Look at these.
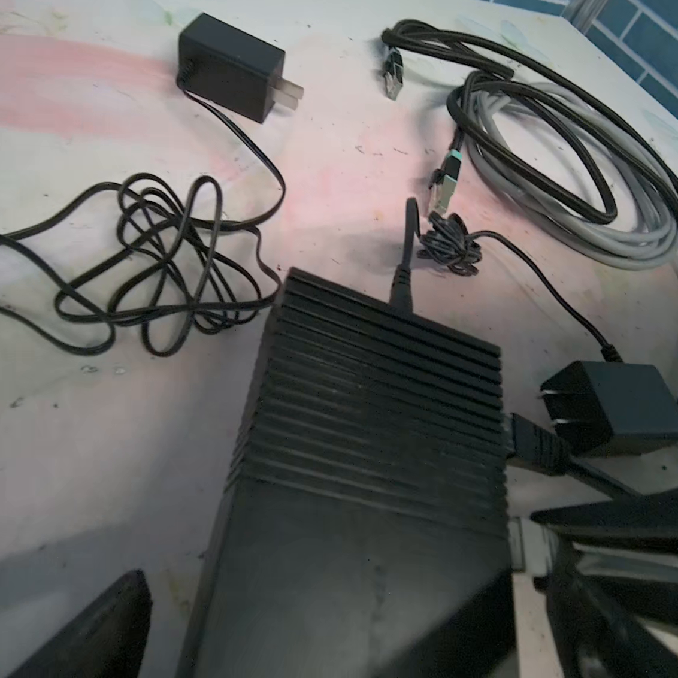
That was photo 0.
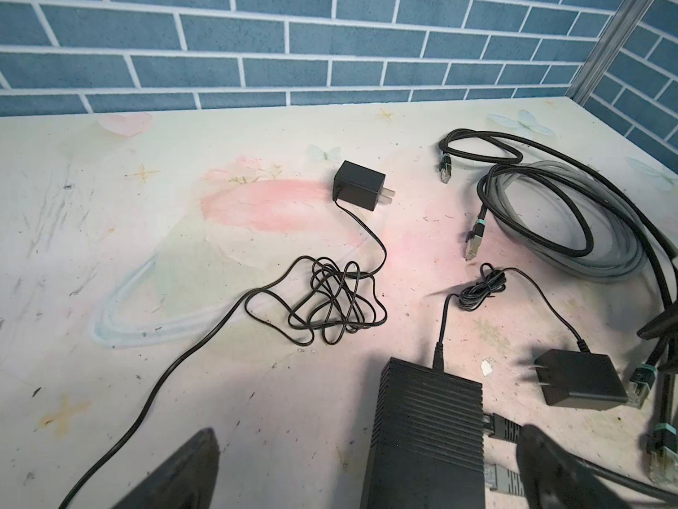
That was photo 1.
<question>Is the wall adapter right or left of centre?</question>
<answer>right</answer>
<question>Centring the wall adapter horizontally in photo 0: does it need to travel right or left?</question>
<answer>right</answer>
